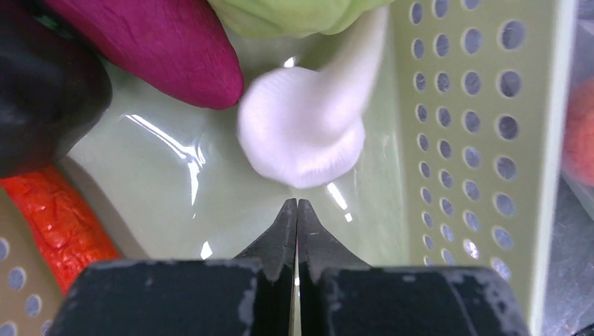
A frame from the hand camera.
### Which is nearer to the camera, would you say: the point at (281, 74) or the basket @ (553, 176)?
The basket @ (553, 176) is in front.

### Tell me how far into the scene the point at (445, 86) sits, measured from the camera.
Maybe 12.6 cm.

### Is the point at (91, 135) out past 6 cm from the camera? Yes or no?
Yes.

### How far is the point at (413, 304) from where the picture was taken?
The depth is 3.1 cm.

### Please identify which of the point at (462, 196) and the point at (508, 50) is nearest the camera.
That would be the point at (508, 50).

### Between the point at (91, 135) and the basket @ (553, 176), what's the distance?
Looks like 18.0 cm.

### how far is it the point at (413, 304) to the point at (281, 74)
That's roughly 10.9 cm.

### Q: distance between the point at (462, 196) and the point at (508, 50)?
Roughly 6.3 cm in a straight line.

